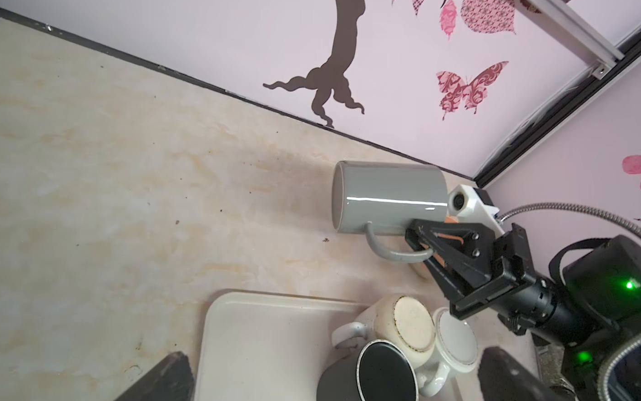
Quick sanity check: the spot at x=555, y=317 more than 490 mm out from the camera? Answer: No
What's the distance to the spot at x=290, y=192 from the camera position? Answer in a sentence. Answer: Relative to the camera, the spot at x=290, y=192 sits at a depth of 557 mm.
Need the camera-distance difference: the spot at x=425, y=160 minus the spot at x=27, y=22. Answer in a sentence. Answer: The depth gap between the spot at x=27, y=22 and the farther spot at x=425, y=160 is 383 mm.
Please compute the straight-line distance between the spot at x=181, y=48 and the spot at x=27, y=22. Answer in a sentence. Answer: A string stretched from the spot at x=181, y=48 to the spot at x=27, y=22 would measure 230 mm.
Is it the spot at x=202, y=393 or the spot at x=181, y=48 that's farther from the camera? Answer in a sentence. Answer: Of the spot at x=202, y=393 and the spot at x=181, y=48, the one farther from the camera is the spot at x=181, y=48.
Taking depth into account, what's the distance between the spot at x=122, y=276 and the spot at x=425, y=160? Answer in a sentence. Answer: In the real scene, the spot at x=122, y=276 and the spot at x=425, y=160 are separated by 798 mm, point to point.
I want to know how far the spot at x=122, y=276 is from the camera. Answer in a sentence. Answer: The camera sees the spot at x=122, y=276 at a depth of 363 mm.
